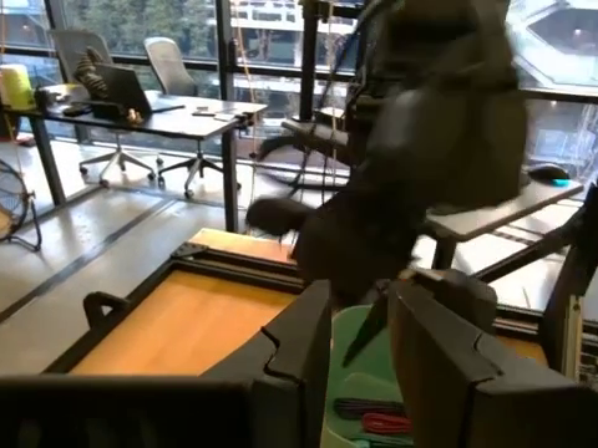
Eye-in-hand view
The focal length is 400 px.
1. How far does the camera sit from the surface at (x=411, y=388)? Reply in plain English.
The surface at (x=411, y=388) is at a depth of 8.2 cm.
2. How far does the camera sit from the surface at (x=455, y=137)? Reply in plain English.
The surface at (x=455, y=137) is at a depth of 20.3 cm.
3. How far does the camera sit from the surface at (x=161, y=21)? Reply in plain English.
The surface at (x=161, y=21) is at a depth of 347.3 cm.
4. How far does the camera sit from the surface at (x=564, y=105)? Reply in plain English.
The surface at (x=564, y=105) is at a depth of 297.8 cm.
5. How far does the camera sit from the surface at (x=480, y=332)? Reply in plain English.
The surface at (x=480, y=332) is at a depth of 7.4 cm.
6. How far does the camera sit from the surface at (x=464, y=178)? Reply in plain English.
The surface at (x=464, y=178) is at a depth of 20.3 cm.
